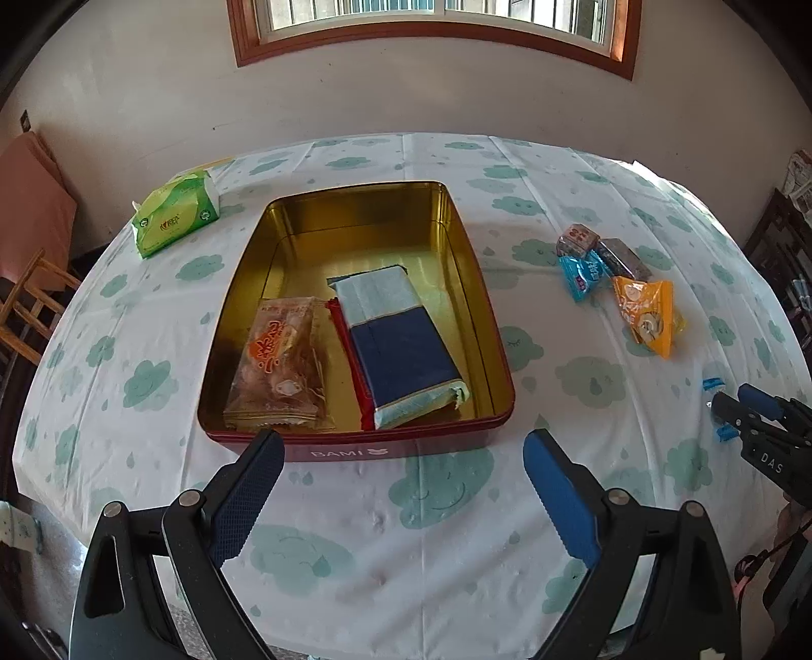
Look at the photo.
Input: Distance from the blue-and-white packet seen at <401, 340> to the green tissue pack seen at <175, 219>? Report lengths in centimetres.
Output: 36.2 centimetres
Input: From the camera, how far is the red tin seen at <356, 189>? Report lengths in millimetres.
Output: 273 millimetres
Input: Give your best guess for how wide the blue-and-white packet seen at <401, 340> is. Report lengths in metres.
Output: 0.052 metres
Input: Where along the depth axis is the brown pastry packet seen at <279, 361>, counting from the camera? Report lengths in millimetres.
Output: 168 millimetres
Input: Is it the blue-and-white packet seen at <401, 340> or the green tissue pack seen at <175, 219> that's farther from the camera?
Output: the green tissue pack
